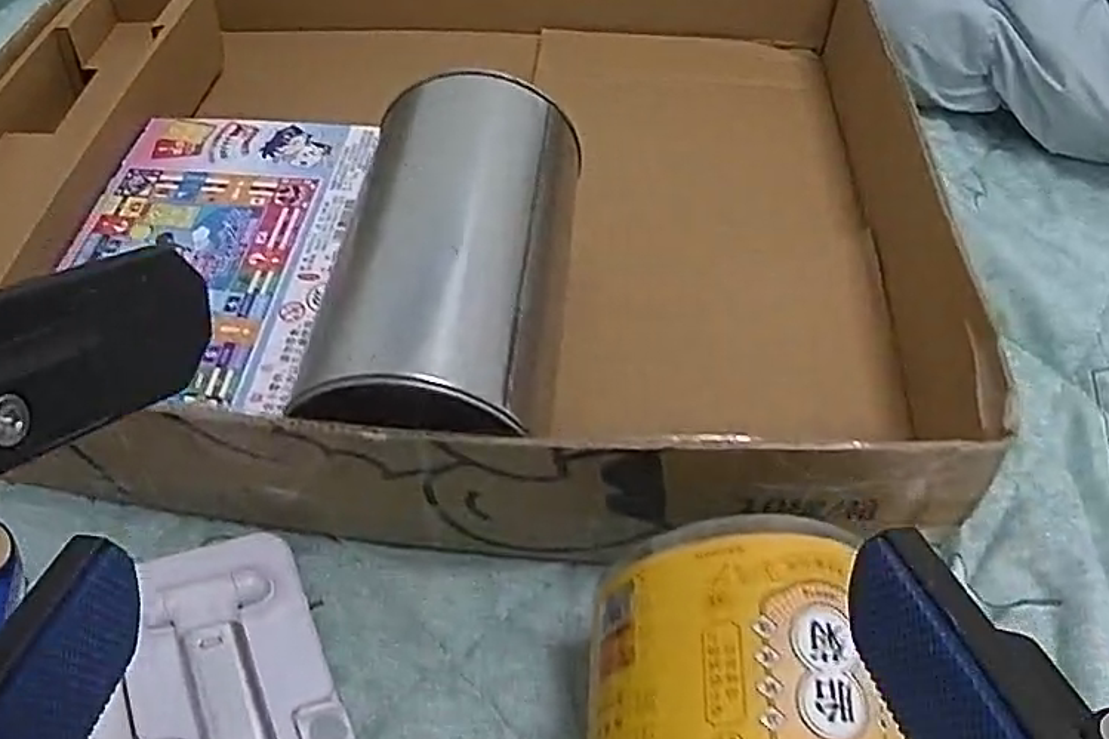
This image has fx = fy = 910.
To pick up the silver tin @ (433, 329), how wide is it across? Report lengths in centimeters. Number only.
7.3
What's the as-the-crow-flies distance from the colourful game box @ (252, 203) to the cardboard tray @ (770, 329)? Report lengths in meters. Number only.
0.219
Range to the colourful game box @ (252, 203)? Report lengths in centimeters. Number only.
37.1
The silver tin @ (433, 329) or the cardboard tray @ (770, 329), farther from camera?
cardboard tray
